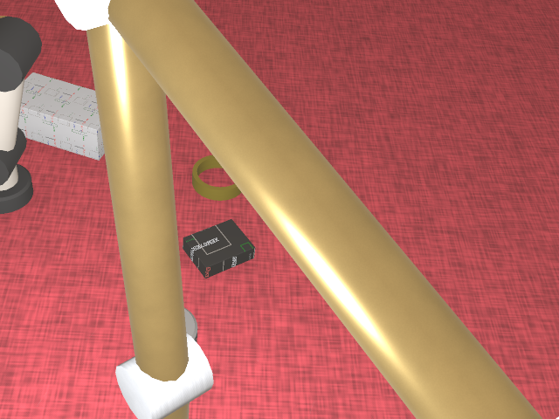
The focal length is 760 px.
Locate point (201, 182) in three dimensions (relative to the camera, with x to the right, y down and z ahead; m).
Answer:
(-0.132, -0.046, 1.276)

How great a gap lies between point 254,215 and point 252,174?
82.0cm

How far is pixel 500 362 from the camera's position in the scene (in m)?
1.104

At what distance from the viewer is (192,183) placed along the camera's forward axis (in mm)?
1302

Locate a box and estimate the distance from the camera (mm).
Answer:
(218, 248), 1169 mm

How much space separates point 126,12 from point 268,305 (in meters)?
0.700

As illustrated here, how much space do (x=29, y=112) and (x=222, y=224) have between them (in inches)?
15.71

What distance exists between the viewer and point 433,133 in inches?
58.47

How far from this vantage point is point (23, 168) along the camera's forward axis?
4.059ft

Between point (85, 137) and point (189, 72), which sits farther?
point (85, 137)

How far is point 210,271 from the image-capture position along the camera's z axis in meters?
1.149

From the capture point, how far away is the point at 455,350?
401 mm

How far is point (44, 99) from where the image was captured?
4.329 ft

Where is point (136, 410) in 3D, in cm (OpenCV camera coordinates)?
(-14.9, 21.0, 79.1)

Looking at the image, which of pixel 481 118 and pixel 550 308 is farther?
pixel 481 118

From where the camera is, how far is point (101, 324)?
1076 millimetres

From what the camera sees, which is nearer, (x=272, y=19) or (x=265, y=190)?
(x=265, y=190)

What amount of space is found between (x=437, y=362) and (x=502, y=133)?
1192 millimetres
